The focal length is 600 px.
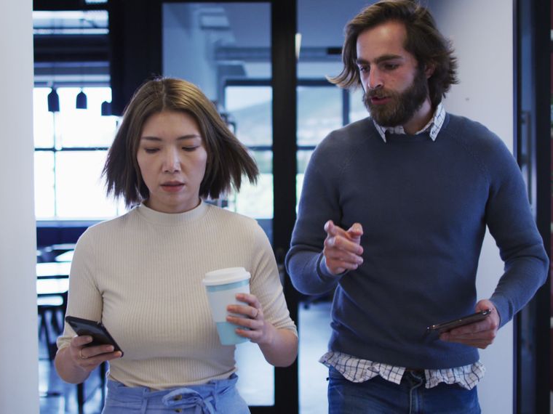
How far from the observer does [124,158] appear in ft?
4.65

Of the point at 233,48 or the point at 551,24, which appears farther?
the point at 233,48

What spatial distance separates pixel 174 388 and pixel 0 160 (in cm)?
66

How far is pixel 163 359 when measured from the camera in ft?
4.29

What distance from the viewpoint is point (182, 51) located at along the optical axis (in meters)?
3.40

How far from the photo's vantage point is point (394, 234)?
146cm

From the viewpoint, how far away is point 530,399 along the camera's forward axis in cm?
249

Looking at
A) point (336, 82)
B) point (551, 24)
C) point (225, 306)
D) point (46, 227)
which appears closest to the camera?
point (225, 306)

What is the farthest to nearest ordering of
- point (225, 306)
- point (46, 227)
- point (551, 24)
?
point (46, 227)
point (551, 24)
point (225, 306)

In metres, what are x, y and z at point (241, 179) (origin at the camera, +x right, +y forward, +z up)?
(-0.09, 1.49, 0.07)

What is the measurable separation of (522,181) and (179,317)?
0.95m

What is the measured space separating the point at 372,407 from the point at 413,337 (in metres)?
0.20

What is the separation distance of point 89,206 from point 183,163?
2.14 meters

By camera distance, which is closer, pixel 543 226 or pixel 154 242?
pixel 154 242

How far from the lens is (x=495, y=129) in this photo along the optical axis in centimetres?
268

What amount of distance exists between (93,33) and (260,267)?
251 centimetres

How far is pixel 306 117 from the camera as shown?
8864 millimetres

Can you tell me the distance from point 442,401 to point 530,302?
47.0 inches

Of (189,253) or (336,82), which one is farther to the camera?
(336,82)

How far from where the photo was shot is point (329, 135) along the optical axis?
1.63 metres

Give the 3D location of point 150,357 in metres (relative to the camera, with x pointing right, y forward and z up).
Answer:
(-0.27, 1.30, -0.32)

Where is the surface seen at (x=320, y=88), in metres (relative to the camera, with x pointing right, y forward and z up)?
(0.65, 8.79, 1.75)

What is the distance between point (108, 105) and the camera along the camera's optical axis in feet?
10.9
